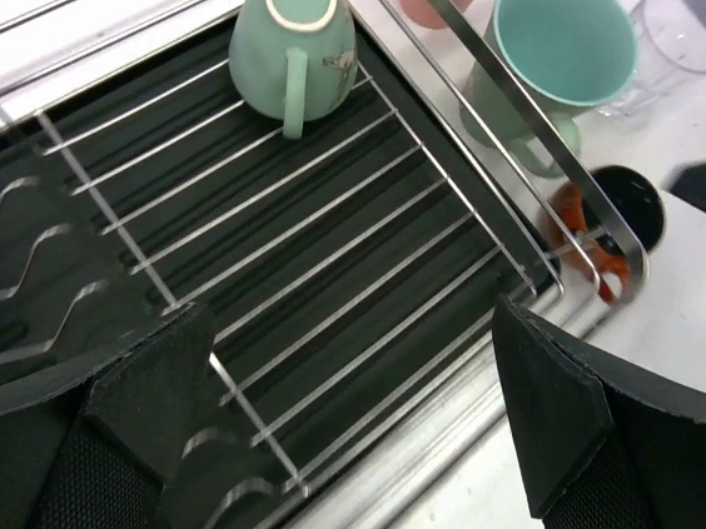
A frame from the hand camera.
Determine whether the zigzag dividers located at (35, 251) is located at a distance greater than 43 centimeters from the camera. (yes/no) No.
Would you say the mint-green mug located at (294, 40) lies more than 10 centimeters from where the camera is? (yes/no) Yes.
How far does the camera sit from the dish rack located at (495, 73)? Approximately 26.3 centimeters.
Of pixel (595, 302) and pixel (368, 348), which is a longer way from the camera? Pixel (595, 302).
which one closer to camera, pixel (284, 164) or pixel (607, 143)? Pixel (284, 164).
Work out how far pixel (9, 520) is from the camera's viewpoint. Approximately 6.9 centimeters.
